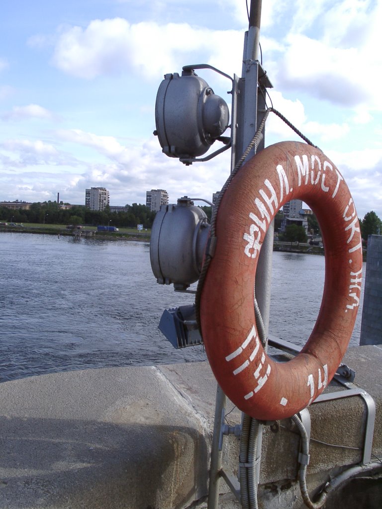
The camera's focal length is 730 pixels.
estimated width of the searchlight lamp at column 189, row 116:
0.3m
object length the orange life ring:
0.7m
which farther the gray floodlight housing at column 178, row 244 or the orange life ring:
The gray floodlight housing
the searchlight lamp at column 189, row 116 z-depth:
2.1m
